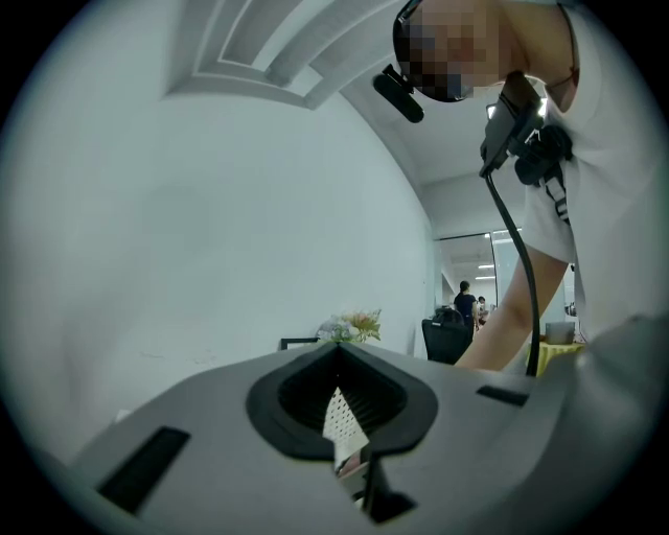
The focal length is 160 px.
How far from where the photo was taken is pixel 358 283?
68.7 centimetres

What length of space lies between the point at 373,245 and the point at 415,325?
881 millimetres

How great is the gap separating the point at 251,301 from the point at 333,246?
34.7 cm

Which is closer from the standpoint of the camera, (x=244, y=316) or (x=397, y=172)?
(x=244, y=316)

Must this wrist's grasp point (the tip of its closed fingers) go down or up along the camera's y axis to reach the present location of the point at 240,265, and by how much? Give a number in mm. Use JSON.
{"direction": "up", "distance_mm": 55}

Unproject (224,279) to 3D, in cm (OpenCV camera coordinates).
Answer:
(-27.0, 3.2, 33.9)

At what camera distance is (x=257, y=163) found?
1.288ft

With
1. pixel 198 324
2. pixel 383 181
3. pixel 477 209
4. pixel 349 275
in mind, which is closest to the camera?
pixel 198 324

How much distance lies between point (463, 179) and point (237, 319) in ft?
9.74

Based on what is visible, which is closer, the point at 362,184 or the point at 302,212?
the point at 302,212

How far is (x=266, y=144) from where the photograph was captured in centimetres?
40.6

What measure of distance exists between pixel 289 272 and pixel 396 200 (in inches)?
38.01

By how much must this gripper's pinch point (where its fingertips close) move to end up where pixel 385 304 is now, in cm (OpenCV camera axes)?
(27.6, 16.2, 73.9)

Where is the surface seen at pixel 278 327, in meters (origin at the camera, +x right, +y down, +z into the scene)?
(-0.164, 0.180, 0.431)

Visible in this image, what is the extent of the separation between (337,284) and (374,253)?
307mm

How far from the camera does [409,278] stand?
3.648 feet

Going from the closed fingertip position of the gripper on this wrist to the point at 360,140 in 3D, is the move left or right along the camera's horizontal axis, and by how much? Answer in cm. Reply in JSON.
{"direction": "right", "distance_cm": 14.3}

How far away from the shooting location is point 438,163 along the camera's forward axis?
1697 millimetres

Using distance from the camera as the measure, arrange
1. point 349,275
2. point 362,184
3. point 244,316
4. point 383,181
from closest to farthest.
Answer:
1. point 244,316
2. point 349,275
3. point 362,184
4. point 383,181

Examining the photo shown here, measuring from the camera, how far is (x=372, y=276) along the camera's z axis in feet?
2.52

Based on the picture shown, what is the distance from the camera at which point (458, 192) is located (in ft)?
6.24

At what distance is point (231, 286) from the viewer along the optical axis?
350 millimetres

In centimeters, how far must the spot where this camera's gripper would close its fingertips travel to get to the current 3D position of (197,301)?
37.4

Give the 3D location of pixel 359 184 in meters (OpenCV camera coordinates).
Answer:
(0.123, -0.414, 0.737)

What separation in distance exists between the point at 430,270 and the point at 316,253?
1.53 m

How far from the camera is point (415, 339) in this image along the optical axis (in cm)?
119.9
